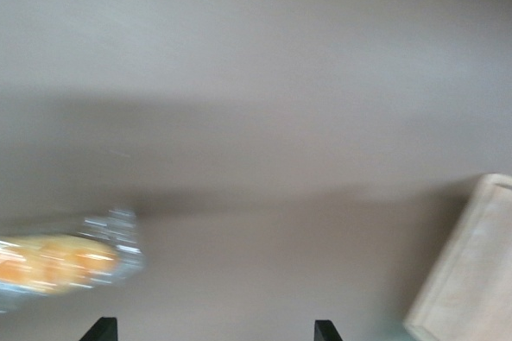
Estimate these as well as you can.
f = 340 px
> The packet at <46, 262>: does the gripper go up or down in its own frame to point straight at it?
Shift down.
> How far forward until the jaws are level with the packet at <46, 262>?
19 cm more.
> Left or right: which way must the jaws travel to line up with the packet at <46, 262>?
Left!
